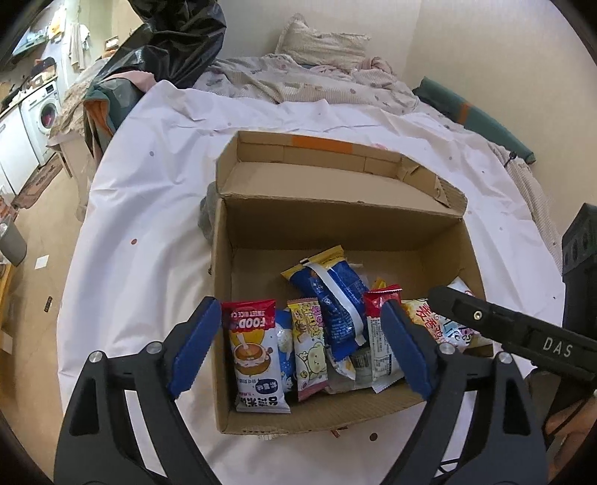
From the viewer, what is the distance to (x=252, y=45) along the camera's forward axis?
101.3 centimetres

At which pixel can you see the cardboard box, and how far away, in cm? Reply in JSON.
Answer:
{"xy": [440, 231], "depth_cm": 26.7}

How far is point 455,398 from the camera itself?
0.046 m

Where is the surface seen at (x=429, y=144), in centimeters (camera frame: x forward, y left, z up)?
(60.4, -41.3, 30.2)

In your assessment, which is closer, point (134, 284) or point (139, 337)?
point (139, 337)

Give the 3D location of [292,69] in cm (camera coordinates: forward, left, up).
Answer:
(90.4, 3.7, 82.7)

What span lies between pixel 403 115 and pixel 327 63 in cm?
75.6

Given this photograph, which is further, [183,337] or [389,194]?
[389,194]

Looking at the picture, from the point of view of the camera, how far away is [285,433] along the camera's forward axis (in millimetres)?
112

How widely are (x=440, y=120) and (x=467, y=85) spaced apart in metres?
0.496

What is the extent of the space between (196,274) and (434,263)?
1.064 ft

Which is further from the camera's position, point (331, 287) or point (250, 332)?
point (331, 287)

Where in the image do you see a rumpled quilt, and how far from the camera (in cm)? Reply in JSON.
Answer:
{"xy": [313, 80], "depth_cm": 75.0}

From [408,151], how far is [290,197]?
515 millimetres

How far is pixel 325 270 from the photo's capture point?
22.4 cm

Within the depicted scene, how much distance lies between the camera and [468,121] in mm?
886

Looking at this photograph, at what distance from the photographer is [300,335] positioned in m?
0.182

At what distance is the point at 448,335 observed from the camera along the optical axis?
183 millimetres

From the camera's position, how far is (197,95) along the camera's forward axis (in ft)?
1.460

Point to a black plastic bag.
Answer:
(179,41)
